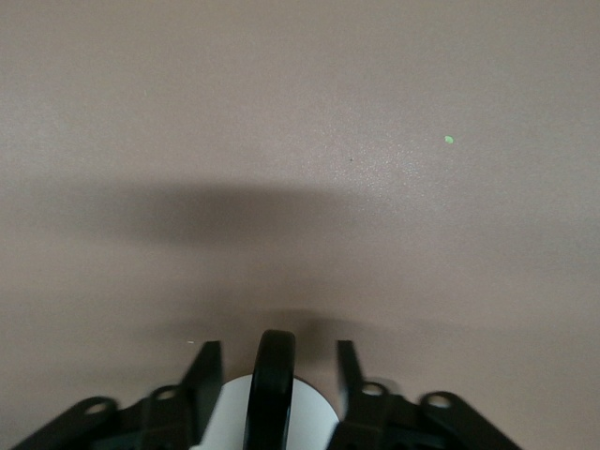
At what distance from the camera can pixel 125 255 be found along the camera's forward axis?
0.646 feet

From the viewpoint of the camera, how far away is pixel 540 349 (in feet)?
0.664

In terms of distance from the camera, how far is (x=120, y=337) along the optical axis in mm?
202

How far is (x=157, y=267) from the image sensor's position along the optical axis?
19.8 cm

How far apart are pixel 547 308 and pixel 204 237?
0.193 meters

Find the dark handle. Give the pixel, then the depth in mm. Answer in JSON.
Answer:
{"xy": [273, 384], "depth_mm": 152}

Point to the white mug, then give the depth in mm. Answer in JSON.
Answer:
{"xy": [309, 416], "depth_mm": 203}

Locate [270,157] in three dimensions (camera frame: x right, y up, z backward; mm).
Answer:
(-17, 37, -191)

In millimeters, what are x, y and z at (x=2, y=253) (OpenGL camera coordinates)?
(-164, -15, -197)

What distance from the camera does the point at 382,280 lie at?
19.8 cm

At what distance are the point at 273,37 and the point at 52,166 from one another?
0.444ft

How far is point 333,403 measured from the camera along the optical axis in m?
0.206

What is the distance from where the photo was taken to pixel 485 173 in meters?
0.192

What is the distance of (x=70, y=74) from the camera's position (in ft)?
0.612

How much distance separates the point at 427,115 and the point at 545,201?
0.079m

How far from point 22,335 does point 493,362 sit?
0.265 meters
